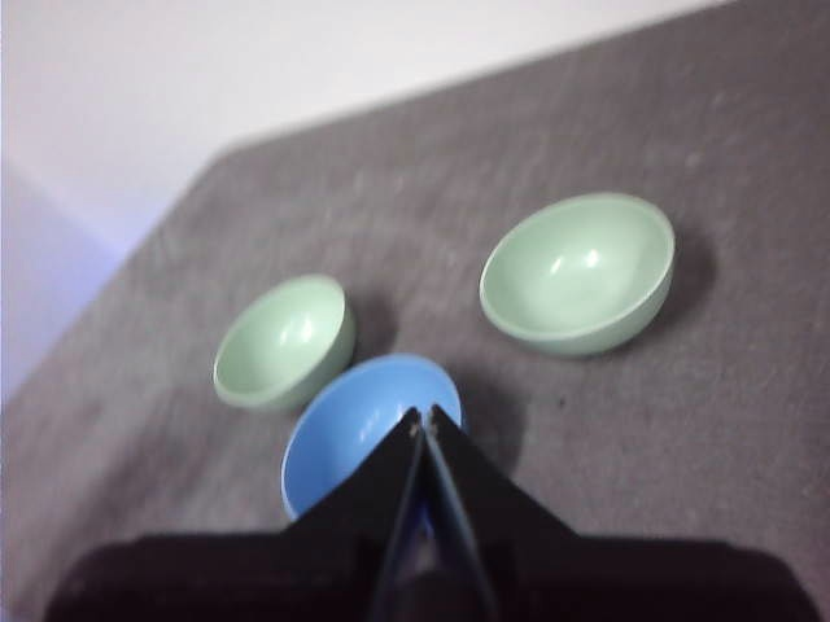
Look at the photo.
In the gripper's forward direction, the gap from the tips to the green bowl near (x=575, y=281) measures 12.8 inches.
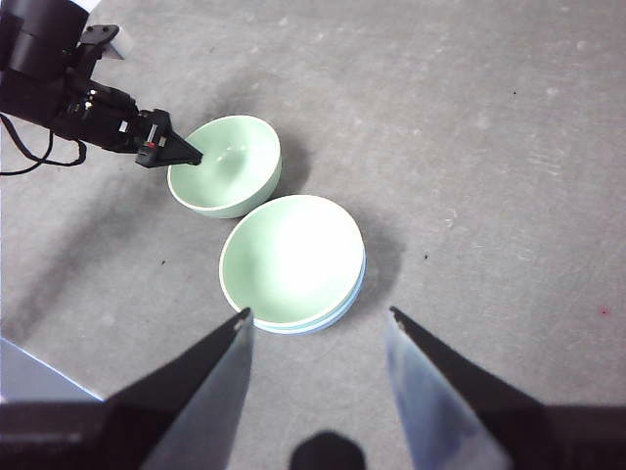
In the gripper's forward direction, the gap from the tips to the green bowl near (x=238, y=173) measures 16.5 inches.
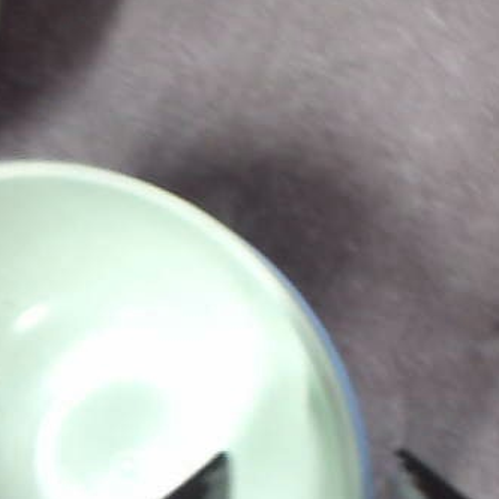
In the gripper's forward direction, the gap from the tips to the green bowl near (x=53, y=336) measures 2.6 inches.
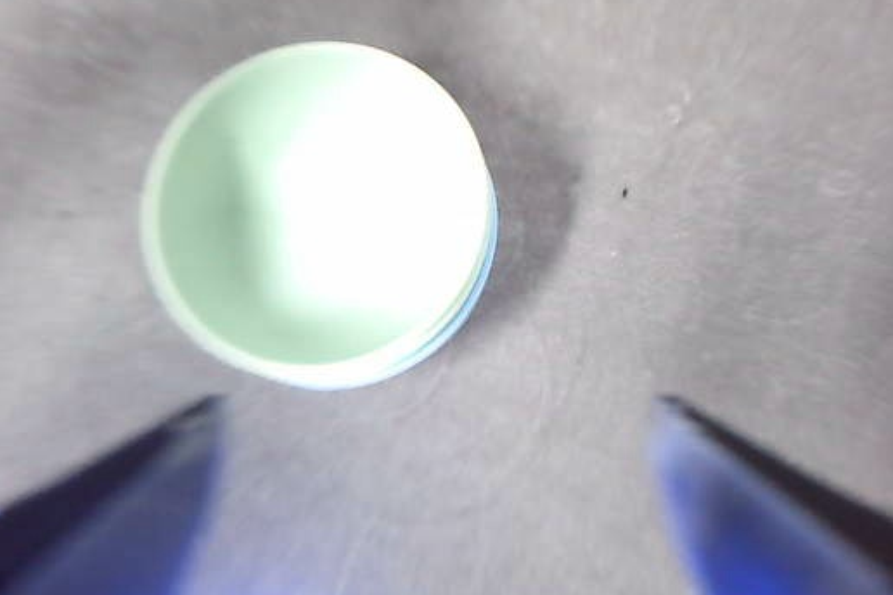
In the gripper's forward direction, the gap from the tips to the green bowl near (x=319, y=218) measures 9.7 inches.
